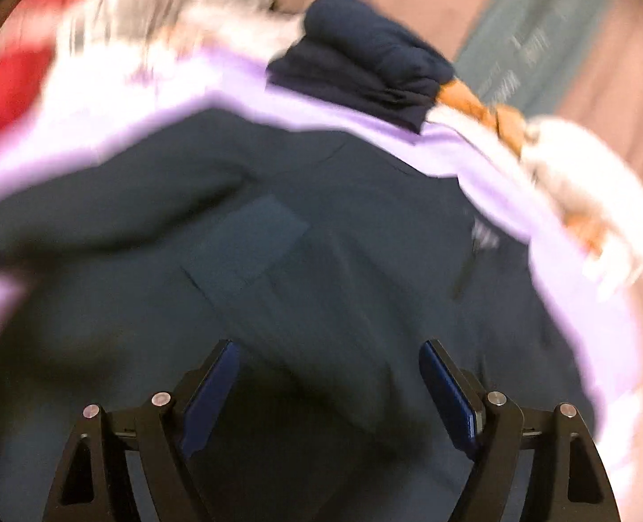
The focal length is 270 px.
distance camera the surface at [521, 289]
Use mm. A rough figure will do. Leave out the unit.
Answer:
301
Depth of the surface at [280, 474] from the viewer in mm? A rough figure will do. Leave out the unit.
Answer:
131
Which of the surface at [535, 397] and the surface at [477, 258] is the camera farther from?
Answer:
surface at [477, 258]
Looking at this photo, what's the depth of the surface at [348, 379] in mm? A rough figure will do. Leave out the unit.
Answer:
181
Quick one: depth of the surface at [294, 134] in mm? A rough figure will do. Leave out the unit.
Answer:
345
